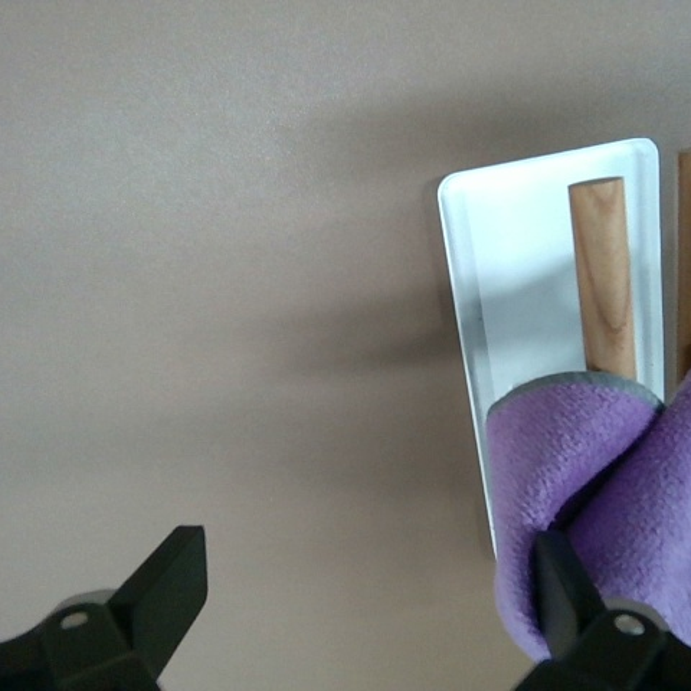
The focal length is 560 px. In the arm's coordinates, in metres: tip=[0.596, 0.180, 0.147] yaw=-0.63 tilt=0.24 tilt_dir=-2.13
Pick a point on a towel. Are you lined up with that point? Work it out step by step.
Towel: pixel (677, 510)
Spot straight below the gripper: (383, 378)
Gap right in the picture ≈ 0.086 m
Gap up in the picture ≈ 0.018 m (as if seen from straight overhead; perspective puts the point's pixel below the landing spot)
Picture right, in the arm's axes = (cos(yaw), sin(yaw)) = (cos(-0.63), sin(-0.63)) = (0.808, -0.589)
Picture up, in the arm's axes = (-sin(yaw), cos(yaw)) = (0.589, 0.808)
Move = gap right × picture right + gap up × picture up = 0.086 × (0.808, -0.589) + 0.018 × (0.589, 0.808) = (0.080, -0.036) m
Goal = tip + move = (0.596, 0.180) + (0.080, -0.036) = (0.676, 0.144) m
Distance to move = √(0.080² + (-0.036)²) = 0.088 m
Lined up (within 0.02 m)? 0.088 ≥ 0.02, so no
